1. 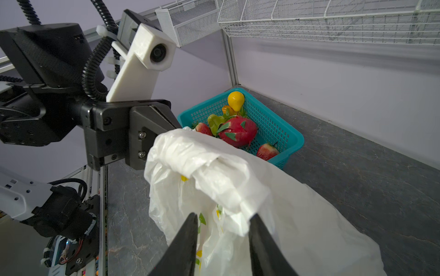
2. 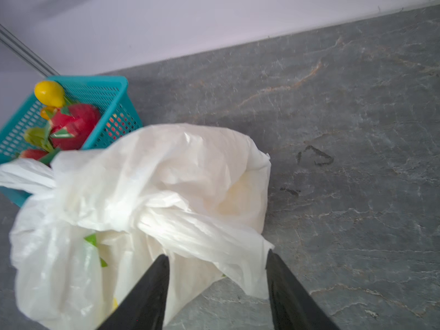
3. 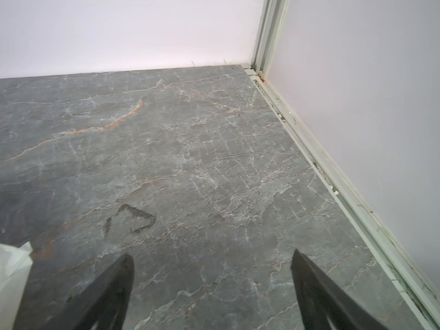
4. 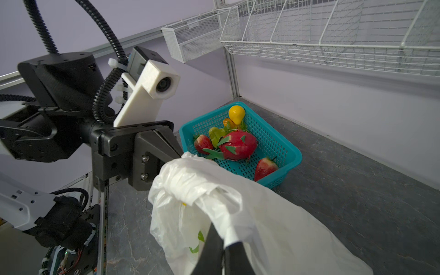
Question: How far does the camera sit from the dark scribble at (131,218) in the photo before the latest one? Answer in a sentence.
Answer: The dark scribble at (131,218) in the photo before the latest one sits 18.9 cm from the camera.

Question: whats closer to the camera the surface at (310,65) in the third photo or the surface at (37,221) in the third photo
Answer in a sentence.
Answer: Of the surface at (310,65) in the third photo and the surface at (37,221) in the third photo, the lower depth value goes to the surface at (37,221) in the third photo.

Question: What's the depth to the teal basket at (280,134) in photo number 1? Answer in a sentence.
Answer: The estimated depth of the teal basket at (280,134) in photo number 1 from the camera is 41.5 cm.

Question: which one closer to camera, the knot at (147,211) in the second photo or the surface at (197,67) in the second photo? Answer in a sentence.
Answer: In the comparison between the knot at (147,211) in the second photo and the surface at (197,67) in the second photo, the closer to the camera is the knot at (147,211) in the second photo.

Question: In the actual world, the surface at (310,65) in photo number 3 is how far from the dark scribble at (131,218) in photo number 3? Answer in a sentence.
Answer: The surface at (310,65) in photo number 3 and the dark scribble at (131,218) in photo number 3 are 35.2 cm apart.

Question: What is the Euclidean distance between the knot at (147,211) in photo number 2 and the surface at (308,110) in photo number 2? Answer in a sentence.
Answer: In the real scene, the knot at (147,211) in photo number 2 and the surface at (308,110) in photo number 2 are separated by 30.4 cm, point to point.

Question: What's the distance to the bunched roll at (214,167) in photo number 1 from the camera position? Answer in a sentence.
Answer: The estimated depth of the bunched roll at (214,167) in photo number 1 from the camera is 8.7 cm.

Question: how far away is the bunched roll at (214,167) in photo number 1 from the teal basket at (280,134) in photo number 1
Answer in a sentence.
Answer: Between the teal basket at (280,134) in photo number 1 and the bunched roll at (214,167) in photo number 1, the distance is 36.6 cm.

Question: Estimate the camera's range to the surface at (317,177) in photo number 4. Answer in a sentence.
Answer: The surface at (317,177) in photo number 4 has a depth from the camera of 42.3 cm.

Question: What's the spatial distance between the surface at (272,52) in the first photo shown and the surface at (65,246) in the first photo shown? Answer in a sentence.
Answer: The estimated distance from the surface at (65,246) in the first photo shown to the surface at (272,52) in the first photo shown is 86.1 cm.

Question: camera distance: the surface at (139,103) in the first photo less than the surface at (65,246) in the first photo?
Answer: yes

